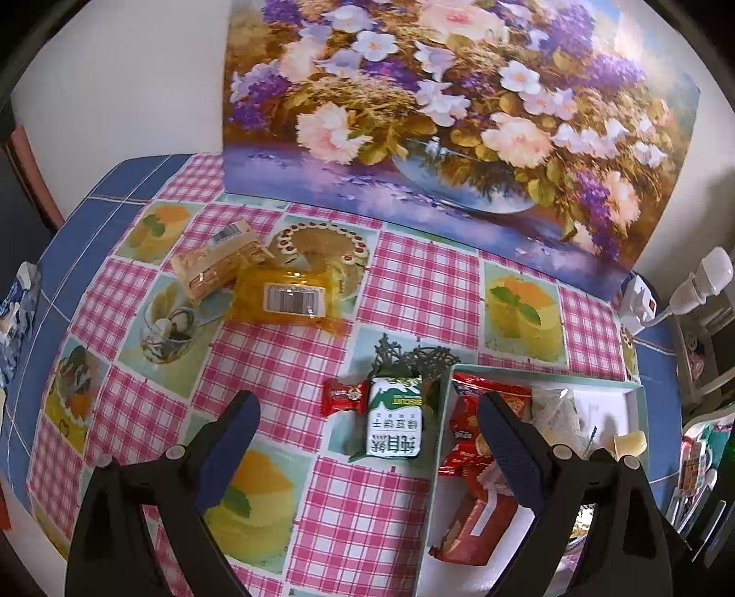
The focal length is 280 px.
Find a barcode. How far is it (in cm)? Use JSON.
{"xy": [281, 297], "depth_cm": 21.9}
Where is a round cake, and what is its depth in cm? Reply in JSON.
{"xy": [307, 245], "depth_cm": 30.1}
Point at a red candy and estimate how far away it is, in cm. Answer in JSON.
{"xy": [338, 397], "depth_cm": 21.3}
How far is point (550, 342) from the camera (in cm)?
26.9
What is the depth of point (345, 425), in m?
0.216
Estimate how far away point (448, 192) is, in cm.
28.3
